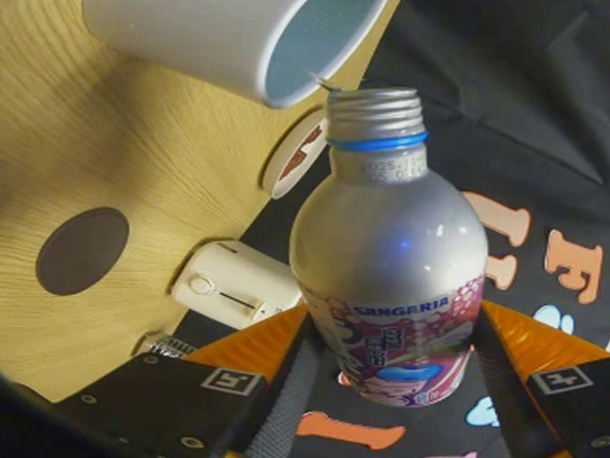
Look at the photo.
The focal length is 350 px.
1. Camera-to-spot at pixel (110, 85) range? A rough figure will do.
About 15 cm.
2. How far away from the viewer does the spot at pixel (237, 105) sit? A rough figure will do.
Maybe 30 cm.
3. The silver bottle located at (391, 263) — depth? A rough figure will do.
Close to 9 cm.
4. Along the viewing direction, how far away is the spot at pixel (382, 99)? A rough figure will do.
The depth is 9 cm.
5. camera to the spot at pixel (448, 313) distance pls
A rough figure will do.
Its depth is about 10 cm.
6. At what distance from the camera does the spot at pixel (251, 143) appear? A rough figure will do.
Its depth is about 40 cm.
